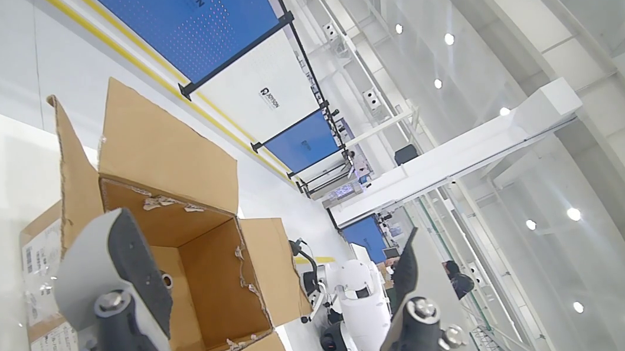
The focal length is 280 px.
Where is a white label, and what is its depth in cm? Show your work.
Pixel: (41, 255)
Opposite edges: (41, 232), (41, 321)
Size in the image = 321 - 232 = 89 px
Physical size ~ 10.4 cm
Distance = focal length * physical size / size in the image = 280 * 10.4 / 89 = 32.7 cm
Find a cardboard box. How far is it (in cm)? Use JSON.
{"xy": [232, 270], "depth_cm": 55.1}
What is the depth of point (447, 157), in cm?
574.9
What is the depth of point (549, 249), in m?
6.065
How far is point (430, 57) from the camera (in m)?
6.749
